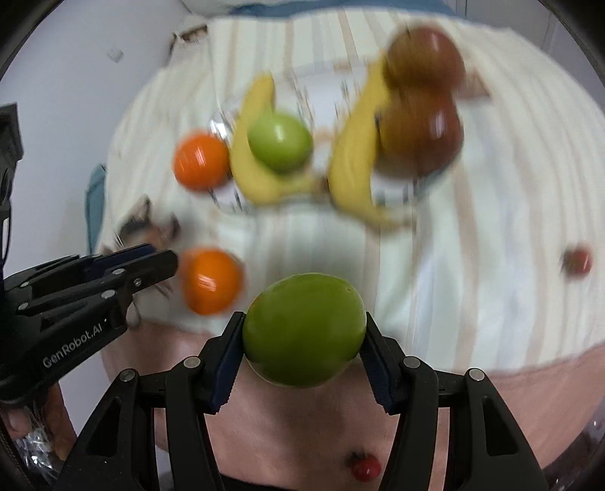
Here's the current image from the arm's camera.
the point at (251, 280) compared to the green apple seen at (303, 329), nearer ... green apple seen at (303, 329)
front-most of the point at (150, 231), the point at (384, 305) ... point at (384, 305)
front-most of the point at (432, 113), the point at (115, 200) ... point at (432, 113)
measured distance the point at (135, 328) to the green apple seen at (303, 329) (cm) ... 28.4
line length the point at (115, 200) to the point at (459, 387) (cm) ... 46.9
